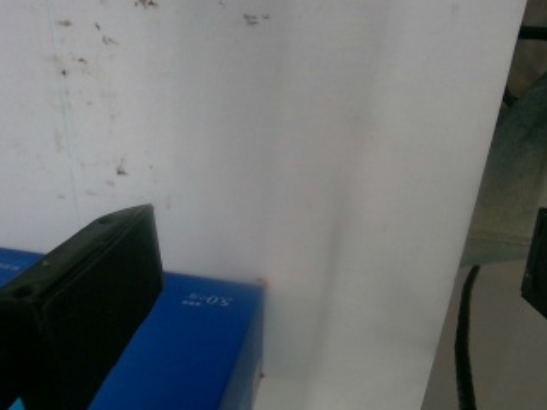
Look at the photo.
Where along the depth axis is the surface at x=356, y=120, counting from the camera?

Close to 240 millimeters.

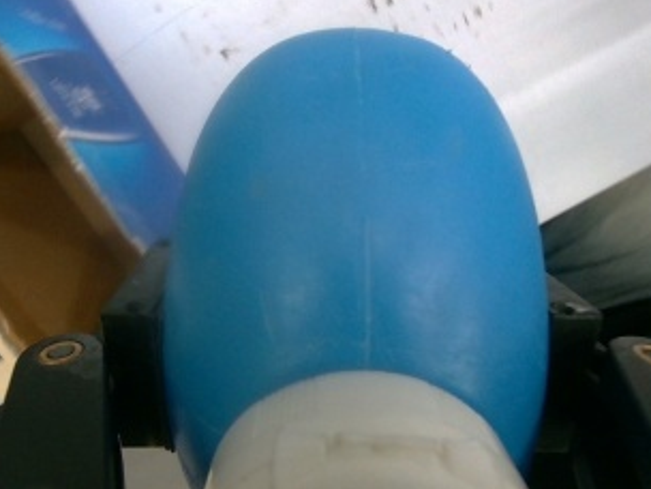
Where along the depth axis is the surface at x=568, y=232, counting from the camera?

Close to 582 millimeters.

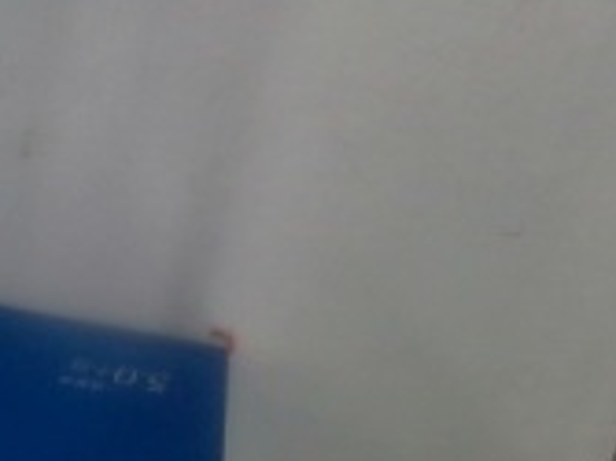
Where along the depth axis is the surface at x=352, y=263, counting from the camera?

Close to 273 millimeters.

